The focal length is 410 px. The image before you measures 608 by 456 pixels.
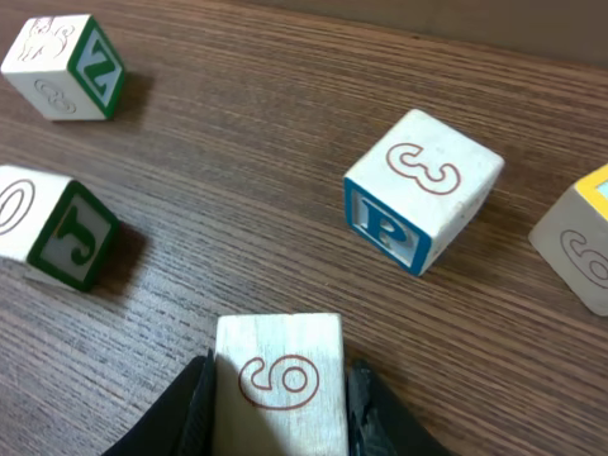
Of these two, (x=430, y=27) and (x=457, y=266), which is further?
(x=430, y=27)

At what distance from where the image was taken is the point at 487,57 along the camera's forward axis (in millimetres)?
164

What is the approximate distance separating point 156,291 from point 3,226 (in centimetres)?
5.0

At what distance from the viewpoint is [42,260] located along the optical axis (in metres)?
0.12

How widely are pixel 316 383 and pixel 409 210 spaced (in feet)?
0.16

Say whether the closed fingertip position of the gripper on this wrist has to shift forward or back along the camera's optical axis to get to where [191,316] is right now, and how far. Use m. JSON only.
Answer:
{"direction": "forward", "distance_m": 0.037}

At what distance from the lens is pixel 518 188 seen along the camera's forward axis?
13.8 centimetres

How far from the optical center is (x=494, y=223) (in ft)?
0.44

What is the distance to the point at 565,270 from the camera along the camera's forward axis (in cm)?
12.0

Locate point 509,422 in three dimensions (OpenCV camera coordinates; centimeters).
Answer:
(5.3, 5.1, 10.9)

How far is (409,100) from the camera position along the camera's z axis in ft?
0.52

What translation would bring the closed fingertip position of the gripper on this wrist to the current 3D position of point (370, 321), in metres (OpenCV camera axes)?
(0.025, -0.007, 0.030)

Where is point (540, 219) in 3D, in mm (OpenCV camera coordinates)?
(74, -3, 133)

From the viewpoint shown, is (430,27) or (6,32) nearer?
(430,27)

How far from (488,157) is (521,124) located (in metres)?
0.05

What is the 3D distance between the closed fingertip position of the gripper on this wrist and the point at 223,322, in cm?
1.8

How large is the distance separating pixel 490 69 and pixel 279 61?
0.279 ft

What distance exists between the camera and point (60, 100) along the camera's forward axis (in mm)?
163

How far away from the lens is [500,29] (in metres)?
0.16

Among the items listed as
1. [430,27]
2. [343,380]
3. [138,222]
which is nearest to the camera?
[343,380]

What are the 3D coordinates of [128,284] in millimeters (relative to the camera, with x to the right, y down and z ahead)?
(-61, 19, 139)

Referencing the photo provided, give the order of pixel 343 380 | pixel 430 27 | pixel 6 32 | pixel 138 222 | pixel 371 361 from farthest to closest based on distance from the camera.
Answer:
pixel 6 32 → pixel 430 27 → pixel 138 222 → pixel 371 361 → pixel 343 380

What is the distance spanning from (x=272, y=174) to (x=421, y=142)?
0.06m

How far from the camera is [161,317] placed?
0.13 metres

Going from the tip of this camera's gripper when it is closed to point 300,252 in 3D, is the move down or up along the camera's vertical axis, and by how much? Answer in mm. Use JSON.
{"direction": "up", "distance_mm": 26}

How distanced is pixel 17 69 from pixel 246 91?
8.8cm

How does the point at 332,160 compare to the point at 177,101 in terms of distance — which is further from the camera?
the point at 177,101
